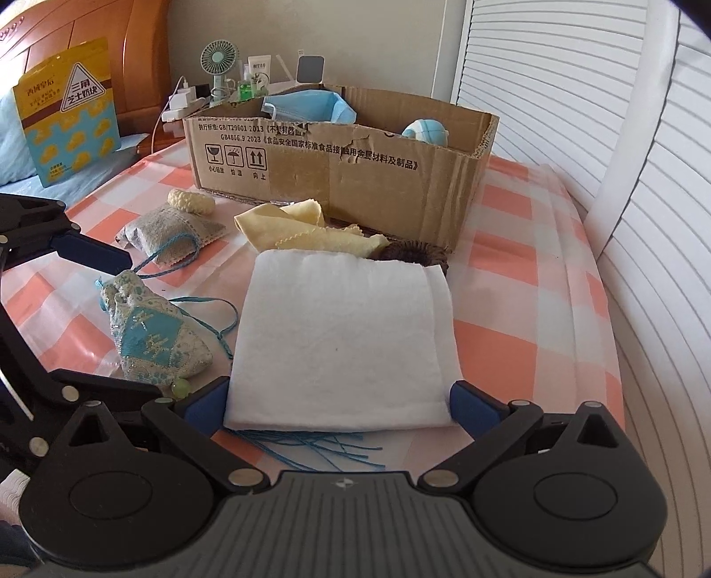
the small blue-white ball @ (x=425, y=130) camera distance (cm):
30.2
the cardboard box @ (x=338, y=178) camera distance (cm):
22.5
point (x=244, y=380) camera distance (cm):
12.9
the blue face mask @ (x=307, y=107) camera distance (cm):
34.4
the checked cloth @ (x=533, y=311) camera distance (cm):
19.7
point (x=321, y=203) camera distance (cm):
24.6
